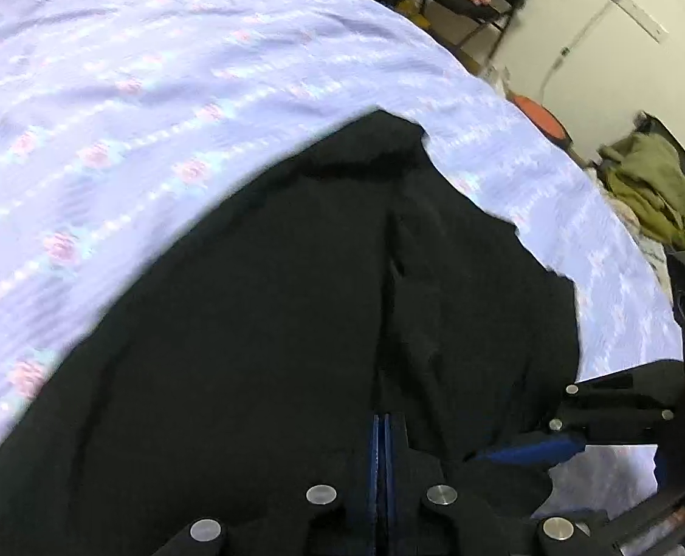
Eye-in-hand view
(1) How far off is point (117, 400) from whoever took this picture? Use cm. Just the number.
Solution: 13.3
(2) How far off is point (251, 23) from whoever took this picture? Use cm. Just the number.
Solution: 33.8
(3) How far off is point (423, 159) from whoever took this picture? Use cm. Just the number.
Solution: 27.6
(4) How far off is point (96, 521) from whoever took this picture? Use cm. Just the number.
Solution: 10.1
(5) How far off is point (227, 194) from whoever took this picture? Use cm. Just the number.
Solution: 21.1
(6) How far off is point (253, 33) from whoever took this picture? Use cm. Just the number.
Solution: 32.4
